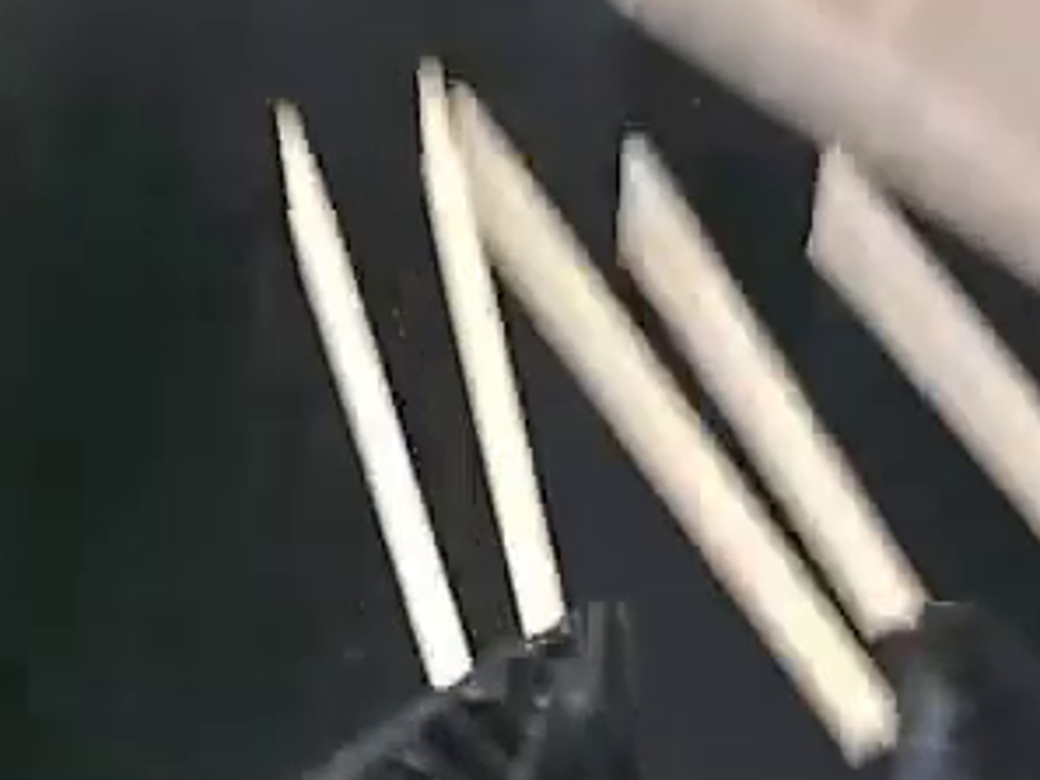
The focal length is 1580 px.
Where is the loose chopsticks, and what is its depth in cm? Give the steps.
Position in the image: (681, 424)
Edge pixels: (456, 139), (879, 744)
Span in pixels = sqrt((879 - 456)^2 + (744 - 139)^2) = 738 px
Real span ≈ 11.5 cm
Depth = focal length * real span / span in pixels = 1580 * 11.5 / 738 = 24.6 cm
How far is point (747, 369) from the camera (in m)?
0.249
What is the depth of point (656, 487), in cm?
24.5
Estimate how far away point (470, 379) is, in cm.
24.6
